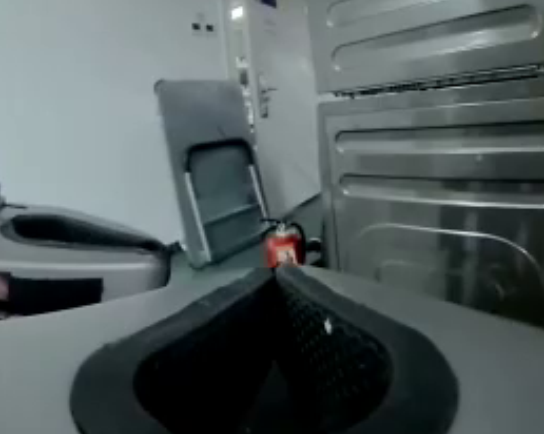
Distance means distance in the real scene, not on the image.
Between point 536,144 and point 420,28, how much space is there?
0.883ft

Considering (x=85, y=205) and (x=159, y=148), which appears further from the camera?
(x=159, y=148)

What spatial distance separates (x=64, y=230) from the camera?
18.5 cm

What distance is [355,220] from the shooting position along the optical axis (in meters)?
0.682

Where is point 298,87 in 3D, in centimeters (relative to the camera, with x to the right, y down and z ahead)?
(22.2, -104.7, 243.8)

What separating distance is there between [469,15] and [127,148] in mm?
1705

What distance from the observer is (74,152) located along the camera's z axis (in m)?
1.464

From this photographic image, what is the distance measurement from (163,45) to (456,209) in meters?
1.837

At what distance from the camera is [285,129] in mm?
2403

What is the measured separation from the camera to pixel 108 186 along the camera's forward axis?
1.622 meters

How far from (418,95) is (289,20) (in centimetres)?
227.3

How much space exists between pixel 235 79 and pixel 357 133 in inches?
67.83

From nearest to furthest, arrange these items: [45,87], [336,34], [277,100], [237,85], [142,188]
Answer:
[336,34] → [45,87] → [142,188] → [237,85] → [277,100]

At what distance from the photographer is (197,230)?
1.801 meters

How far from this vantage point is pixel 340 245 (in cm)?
73.5

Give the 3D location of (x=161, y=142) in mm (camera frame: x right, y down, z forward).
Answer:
(-660, -418, 1790)

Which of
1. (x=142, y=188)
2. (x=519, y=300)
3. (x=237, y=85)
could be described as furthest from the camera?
(x=237, y=85)

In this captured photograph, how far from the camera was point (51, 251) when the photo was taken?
0.131 m

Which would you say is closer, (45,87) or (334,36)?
(334,36)

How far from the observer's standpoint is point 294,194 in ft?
8.509

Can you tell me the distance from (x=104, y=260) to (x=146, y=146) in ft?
5.819

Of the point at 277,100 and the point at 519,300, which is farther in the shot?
the point at 277,100

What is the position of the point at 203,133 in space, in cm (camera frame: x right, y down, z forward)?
(-40.6, -47.4, 179.8)
